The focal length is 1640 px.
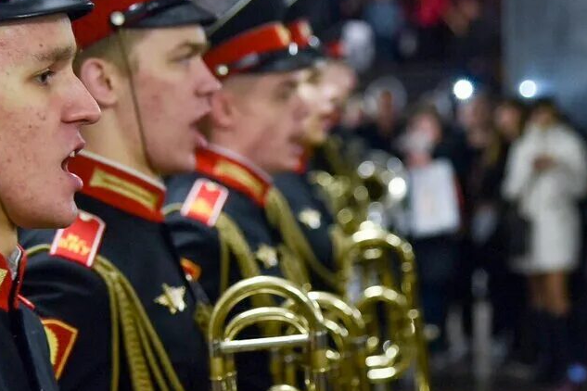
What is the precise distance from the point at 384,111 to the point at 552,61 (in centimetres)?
256

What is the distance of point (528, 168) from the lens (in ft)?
35.2

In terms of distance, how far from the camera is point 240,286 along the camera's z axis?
315 cm

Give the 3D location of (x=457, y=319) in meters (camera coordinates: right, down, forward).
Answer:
(1.45, 1.10, 14.60)

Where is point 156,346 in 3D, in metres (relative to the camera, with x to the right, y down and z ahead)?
(-0.26, 0.28, 3.05)

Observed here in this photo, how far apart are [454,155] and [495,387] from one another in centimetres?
222

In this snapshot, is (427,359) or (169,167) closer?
(169,167)

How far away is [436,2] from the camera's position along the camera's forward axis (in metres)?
21.3

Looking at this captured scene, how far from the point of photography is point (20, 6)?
7.12 feet

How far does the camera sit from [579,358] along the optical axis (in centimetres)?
1060

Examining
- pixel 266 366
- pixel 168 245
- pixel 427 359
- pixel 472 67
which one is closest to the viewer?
pixel 168 245

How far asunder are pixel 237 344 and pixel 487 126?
9301 mm

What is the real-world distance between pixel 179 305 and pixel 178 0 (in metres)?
0.65

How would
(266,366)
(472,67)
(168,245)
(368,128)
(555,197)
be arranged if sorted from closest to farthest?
(168,245) < (266,366) < (555,197) < (368,128) < (472,67)

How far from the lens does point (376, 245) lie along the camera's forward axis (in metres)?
5.23

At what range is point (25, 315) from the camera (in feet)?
7.71

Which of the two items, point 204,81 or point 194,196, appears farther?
point 194,196

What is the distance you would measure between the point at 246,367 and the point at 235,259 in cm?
26

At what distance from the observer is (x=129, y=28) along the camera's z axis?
333 centimetres

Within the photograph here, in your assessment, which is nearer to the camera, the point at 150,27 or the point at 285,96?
the point at 150,27

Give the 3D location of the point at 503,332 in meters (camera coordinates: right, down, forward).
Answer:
(1.53, 1.00, 12.01)

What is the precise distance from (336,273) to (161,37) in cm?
237

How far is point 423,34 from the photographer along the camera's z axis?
21520 millimetres
